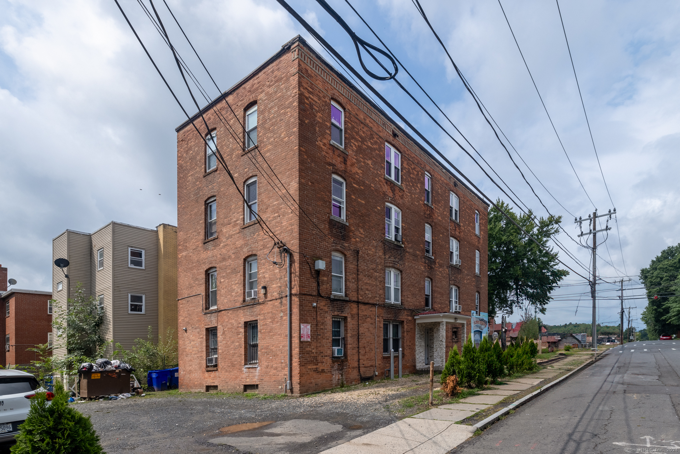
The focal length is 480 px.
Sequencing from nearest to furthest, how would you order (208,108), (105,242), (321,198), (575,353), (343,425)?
(343,425) → (321,198) → (208,108) → (105,242) → (575,353)

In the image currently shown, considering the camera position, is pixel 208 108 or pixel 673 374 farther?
pixel 208 108

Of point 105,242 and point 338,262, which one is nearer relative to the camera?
point 338,262

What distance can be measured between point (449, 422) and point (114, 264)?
21.9 metres

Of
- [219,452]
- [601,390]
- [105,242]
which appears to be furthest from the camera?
[105,242]

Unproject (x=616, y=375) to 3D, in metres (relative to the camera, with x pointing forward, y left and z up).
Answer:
(18.25, -10.53, -5.66)

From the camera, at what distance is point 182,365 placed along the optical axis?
67.7 feet

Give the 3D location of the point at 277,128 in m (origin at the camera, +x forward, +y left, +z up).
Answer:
(17.22, 2.26, 3.52)

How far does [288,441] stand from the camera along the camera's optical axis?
8734 millimetres

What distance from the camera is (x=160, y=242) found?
28.2 metres

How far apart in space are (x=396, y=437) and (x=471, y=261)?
22.7m

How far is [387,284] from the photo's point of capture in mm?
20656

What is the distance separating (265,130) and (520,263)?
94.8ft

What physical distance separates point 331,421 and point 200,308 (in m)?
11.1

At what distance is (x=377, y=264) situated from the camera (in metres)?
19.8

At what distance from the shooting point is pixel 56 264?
89.5 ft

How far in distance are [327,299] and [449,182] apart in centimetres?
1421

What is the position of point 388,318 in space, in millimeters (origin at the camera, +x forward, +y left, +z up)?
(20031, -2022, -3808)

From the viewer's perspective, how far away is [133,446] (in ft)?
29.0

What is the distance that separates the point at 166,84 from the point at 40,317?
3439 cm

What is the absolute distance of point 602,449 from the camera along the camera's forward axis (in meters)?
7.37

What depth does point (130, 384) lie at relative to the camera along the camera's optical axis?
63.5 ft

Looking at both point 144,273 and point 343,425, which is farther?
point 144,273
